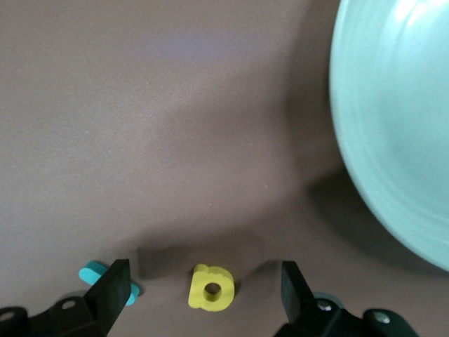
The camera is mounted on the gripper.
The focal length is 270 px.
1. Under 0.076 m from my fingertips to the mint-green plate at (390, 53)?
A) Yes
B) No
B)
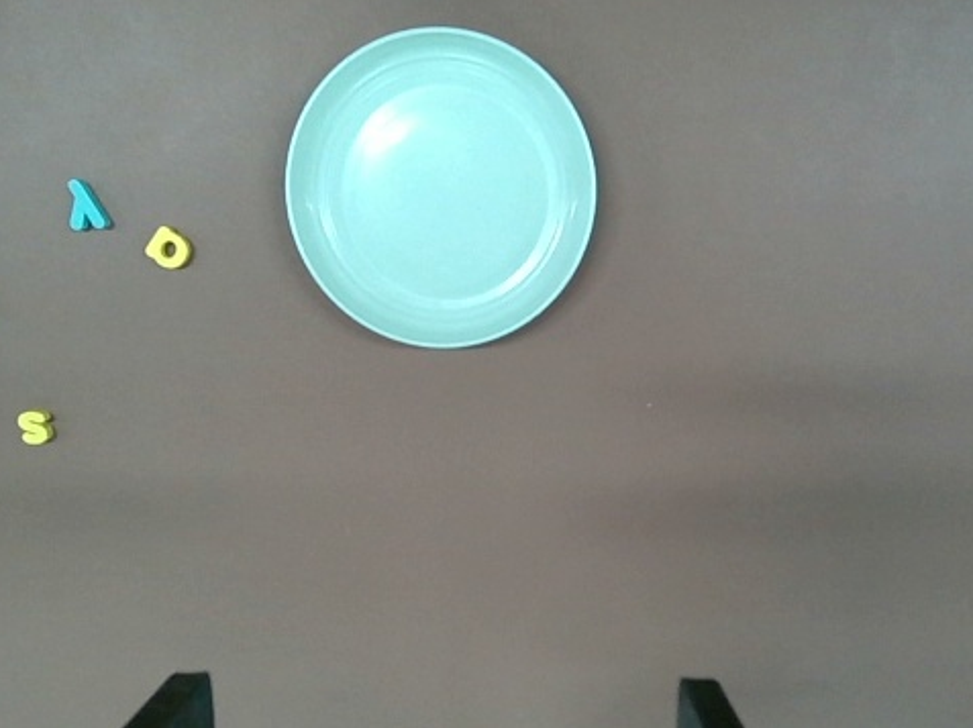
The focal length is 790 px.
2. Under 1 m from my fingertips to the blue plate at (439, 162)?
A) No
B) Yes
B)
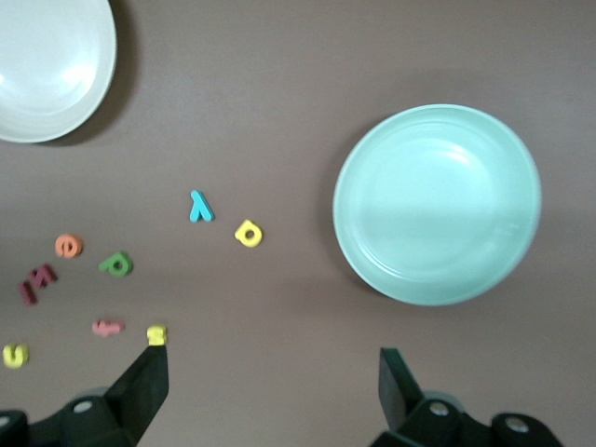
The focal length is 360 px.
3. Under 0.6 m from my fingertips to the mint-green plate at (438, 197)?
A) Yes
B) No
A)
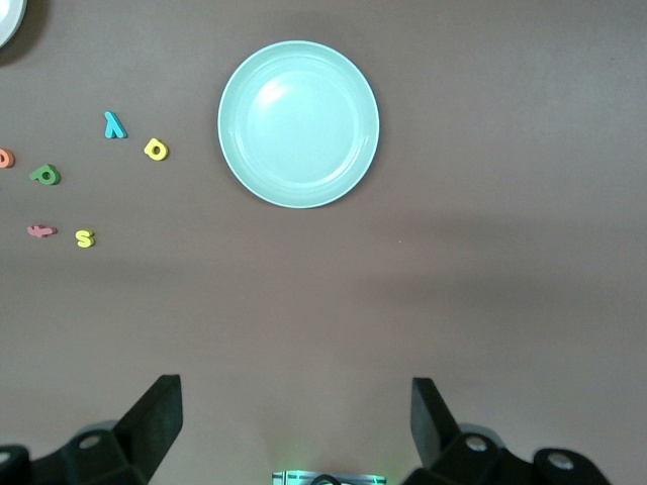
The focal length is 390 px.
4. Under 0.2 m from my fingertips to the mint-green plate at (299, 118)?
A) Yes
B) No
B)
